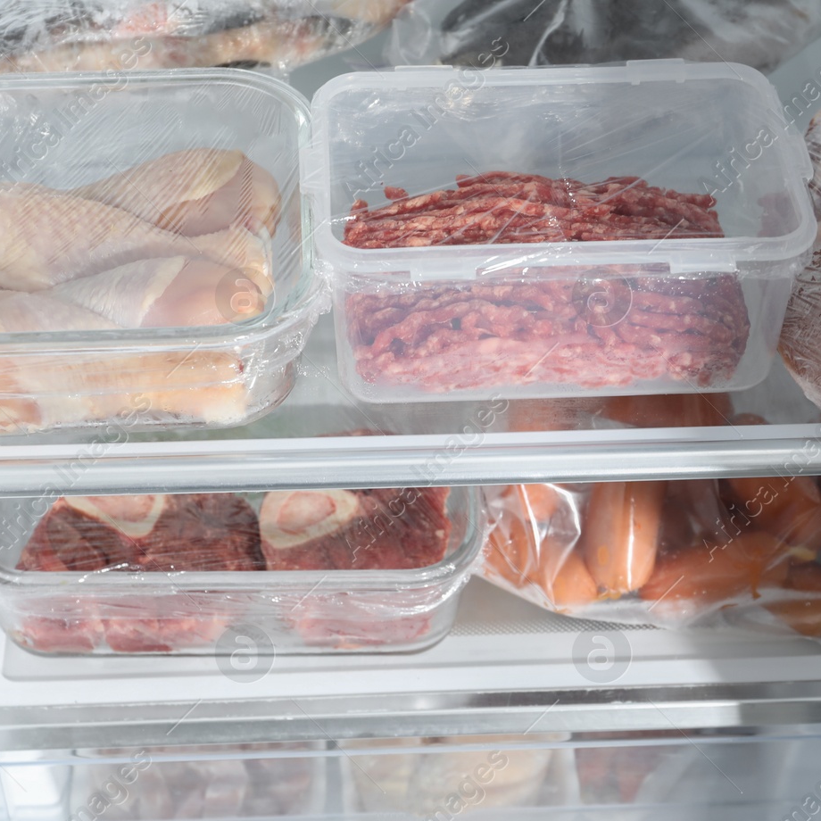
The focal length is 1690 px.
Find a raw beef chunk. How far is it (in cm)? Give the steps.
Pixel: (354, 528)
Opposite edges: (261, 531), (449, 526)
Size in pixels = √((449 − 261)² + (531 − 526)²) = 188 px
True size ≈ 8.1 cm
Distance = focal length × true size ÷ size in pixels = 1690 × 8.1 ÷ 188 = 72.8 cm
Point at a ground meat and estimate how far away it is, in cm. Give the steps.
Pixel: (544, 302)
Opposite edges: (350, 294), (744, 300)
Size in pixels = √((744 − 350)² + (300 − 294)²) = 394 px
True size ≈ 14.4 cm
Distance = focal length × true size ÷ size in pixels = 1690 × 14.4 ÷ 394 = 61.8 cm
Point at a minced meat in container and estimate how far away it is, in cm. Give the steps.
Pixel: (556, 226)
Opposite edges: (316, 235), (813, 226)
Size in pixels = √((813 − 316)² + (235 − 226)²) = 497 px
True size ≈ 18.5 cm
Distance = focal length × true size ÷ size in pixels = 1690 × 18.5 ÷ 497 = 62.9 cm
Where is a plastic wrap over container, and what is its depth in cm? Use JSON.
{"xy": [226, 570], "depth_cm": 72.1}
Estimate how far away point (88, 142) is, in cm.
66.2
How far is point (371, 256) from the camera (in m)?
0.60
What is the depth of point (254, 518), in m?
0.74
